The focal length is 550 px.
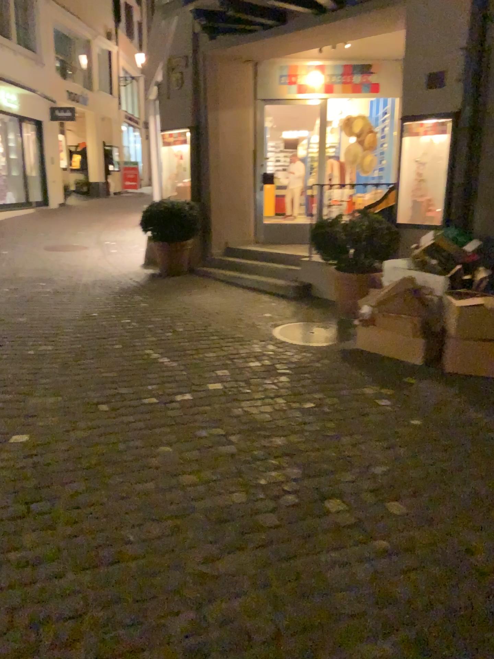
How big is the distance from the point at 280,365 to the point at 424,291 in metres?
1.29

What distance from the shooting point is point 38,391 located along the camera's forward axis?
349cm

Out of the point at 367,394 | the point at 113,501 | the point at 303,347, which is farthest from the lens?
the point at 303,347

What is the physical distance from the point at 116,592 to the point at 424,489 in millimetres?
1448

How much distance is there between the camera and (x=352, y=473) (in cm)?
264

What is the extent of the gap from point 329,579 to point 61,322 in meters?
3.75

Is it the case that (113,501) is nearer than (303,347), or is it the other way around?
(113,501)

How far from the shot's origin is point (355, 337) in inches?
179

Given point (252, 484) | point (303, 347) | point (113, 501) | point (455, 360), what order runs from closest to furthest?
1. point (113, 501)
2. point (252, 484)
3. point (455, 360)
4. point (303, 347)

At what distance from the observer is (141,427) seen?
3055mm

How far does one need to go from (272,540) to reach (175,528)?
1.30 feet

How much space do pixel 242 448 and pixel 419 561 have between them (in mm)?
1080

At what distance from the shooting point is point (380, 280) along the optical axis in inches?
191

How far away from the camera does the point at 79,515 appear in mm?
2258

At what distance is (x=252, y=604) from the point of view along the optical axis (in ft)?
5.94

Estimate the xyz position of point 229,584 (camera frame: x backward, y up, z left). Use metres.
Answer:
(-1.90, -0.91, 0.06)

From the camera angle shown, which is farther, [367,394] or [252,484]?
[367,394]

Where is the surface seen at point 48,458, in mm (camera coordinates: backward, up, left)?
(-2695, -669, 970)

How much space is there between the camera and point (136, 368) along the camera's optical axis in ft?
12.9

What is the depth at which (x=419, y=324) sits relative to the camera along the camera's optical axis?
4230 mm

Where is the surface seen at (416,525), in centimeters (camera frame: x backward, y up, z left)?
(-227, -84, -71)

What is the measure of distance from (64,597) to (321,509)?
1074 millimetres

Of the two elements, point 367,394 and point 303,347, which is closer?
point 367,394
